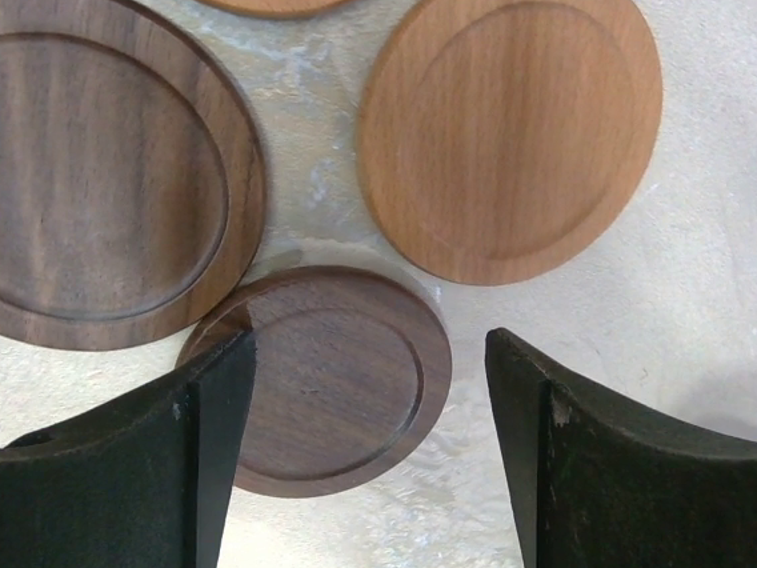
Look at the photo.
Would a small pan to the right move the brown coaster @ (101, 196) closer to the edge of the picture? yes
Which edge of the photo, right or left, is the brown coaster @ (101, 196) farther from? right
